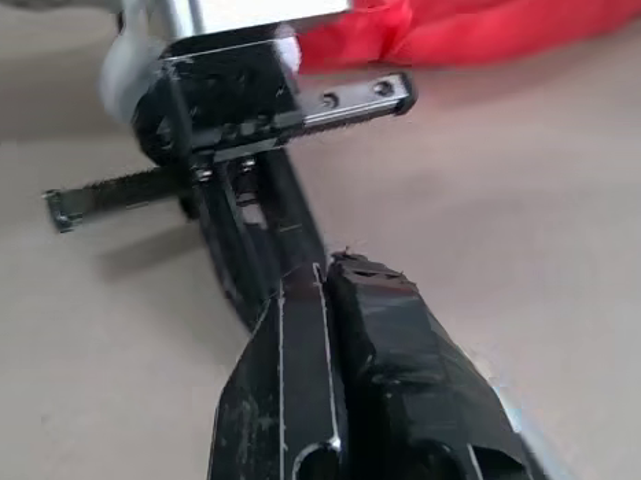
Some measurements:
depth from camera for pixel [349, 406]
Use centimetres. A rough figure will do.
About 7cm from the camera.

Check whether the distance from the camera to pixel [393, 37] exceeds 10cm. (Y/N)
Y.

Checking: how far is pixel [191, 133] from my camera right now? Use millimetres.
I'd estimate 141mm.

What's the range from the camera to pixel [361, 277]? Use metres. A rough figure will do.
I'd estimate 0.08m.

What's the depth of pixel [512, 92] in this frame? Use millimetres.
231mm, roughly.

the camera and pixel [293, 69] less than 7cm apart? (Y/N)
N.

